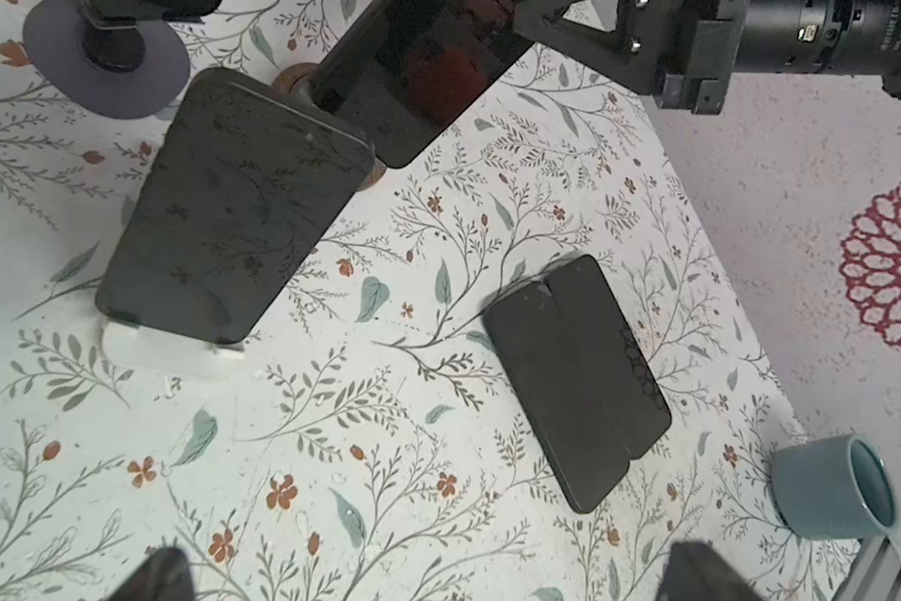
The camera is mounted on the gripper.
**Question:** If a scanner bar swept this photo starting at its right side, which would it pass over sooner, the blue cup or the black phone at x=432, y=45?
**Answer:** the blue cup

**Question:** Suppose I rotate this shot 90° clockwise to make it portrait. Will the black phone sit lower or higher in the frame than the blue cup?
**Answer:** higher

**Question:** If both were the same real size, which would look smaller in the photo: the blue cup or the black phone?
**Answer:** the blue cup

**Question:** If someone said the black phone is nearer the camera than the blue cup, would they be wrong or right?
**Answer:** right

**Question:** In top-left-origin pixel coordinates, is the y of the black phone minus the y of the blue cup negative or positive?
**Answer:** negative

